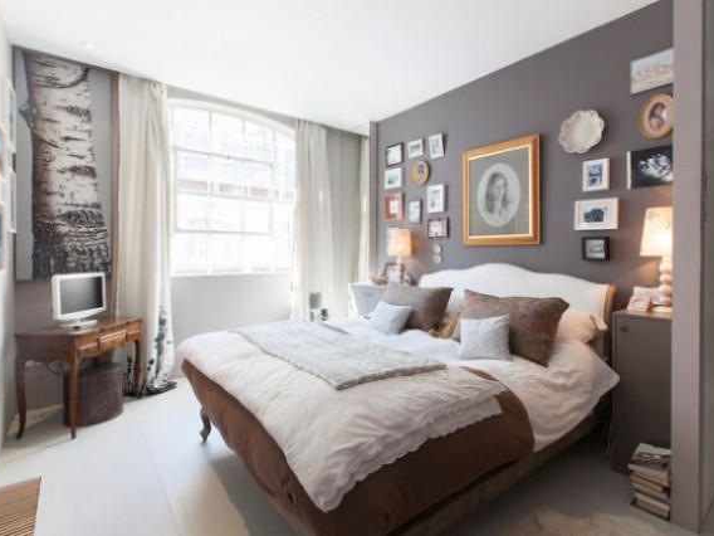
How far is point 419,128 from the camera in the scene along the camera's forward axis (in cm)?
402

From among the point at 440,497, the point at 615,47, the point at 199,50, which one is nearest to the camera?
the point at 440,497

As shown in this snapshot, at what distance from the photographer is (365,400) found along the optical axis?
4.68ft

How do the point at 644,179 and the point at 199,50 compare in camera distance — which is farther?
the point at 199,50

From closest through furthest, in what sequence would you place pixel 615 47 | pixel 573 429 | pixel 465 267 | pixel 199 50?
pixel 573 429 < pixel 615 47 < pixel 199 50 < pixel 465 267

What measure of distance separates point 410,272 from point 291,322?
1.71 m

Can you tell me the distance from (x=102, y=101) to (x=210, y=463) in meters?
3.18

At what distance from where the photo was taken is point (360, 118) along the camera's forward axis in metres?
4.49

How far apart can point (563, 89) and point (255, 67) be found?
2506 mm

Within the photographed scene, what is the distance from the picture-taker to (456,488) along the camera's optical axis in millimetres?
1419

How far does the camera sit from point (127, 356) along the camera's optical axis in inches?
137

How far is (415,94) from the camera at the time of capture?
12.4ft

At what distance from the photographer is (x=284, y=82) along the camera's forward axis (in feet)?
11.6

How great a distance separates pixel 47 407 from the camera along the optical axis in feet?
10.5

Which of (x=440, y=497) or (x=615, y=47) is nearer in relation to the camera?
(x=440, y=497)

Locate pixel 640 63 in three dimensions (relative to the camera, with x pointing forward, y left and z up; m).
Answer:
(2.42, -1.86, 1.34)

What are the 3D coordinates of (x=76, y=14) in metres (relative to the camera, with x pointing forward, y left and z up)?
(2.61, 1.89, 1.71)

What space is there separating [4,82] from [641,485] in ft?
14.9

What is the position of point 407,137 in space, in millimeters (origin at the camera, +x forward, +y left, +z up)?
(4152, -565, 1437)

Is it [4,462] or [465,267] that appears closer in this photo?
[4,462]

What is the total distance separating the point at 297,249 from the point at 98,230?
1.91 metres

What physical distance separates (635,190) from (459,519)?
230 centimetres

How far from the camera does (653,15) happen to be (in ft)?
7.78
